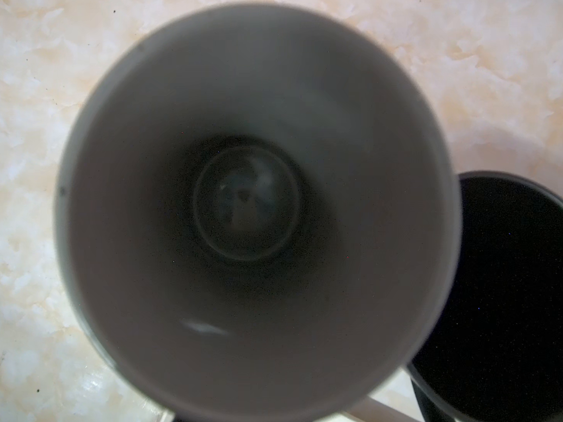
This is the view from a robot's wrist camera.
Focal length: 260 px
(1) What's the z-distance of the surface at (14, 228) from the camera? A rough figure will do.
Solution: About 172 mm.
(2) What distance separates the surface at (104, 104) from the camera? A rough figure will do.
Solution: About 47 mm.
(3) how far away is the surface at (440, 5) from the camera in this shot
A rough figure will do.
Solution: About 245 mm.
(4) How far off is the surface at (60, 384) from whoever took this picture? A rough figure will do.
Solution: About 169 mm.
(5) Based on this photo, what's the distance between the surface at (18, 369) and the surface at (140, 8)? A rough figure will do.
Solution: About 288 mm.
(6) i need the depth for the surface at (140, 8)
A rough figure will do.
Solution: About 203 mm.
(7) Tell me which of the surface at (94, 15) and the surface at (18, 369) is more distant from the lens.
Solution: The surface at (94, 15).
